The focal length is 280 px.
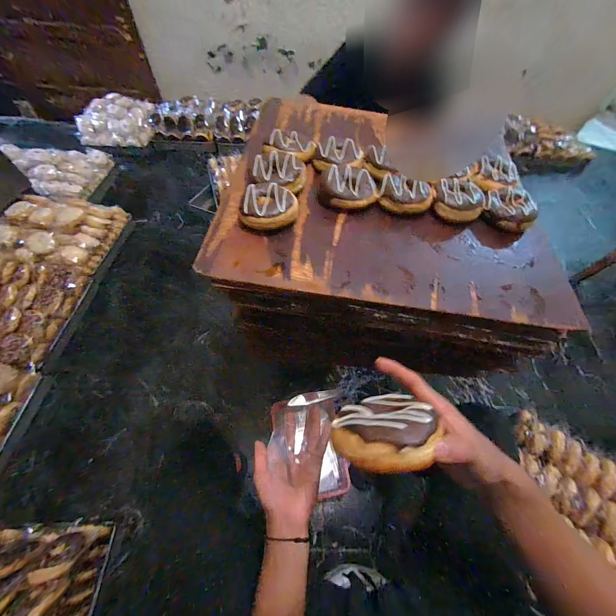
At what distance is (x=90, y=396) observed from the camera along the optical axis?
1.008m

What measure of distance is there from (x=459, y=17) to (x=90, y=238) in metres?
1.542

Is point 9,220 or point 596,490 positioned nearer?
point 596,490

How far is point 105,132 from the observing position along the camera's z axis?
1.724m

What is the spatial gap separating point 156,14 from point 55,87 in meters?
0.804

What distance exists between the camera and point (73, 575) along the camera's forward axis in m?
0.623

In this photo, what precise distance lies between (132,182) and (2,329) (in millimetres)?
1345

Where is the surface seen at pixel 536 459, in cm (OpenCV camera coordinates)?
(56.6, 37.6, 68.9)

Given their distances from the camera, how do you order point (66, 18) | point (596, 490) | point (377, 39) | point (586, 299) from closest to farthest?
point (596, 490), point (377, 39), point (586, 299), point (66, 18)

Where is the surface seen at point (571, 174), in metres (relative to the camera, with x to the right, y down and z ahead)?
(1.715, -0.866, 1.810)

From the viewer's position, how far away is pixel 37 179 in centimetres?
133.3

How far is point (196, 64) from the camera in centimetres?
183.3

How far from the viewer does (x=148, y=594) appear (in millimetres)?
714

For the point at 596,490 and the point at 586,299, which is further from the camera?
the point at 586,299

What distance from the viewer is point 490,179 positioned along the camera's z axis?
0.542 meters

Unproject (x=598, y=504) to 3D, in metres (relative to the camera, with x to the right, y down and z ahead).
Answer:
(0.665, 0.449, 0.637)

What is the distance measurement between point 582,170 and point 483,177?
80.57 inches

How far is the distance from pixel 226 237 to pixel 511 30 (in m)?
2.227

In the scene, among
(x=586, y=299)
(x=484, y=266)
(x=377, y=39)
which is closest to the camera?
(x=484, y=266)

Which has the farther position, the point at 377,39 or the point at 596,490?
the point at 377,39

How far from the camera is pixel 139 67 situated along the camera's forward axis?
1849 millimetres

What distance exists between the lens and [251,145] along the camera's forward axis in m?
0.586

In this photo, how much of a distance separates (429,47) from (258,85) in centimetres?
134.3
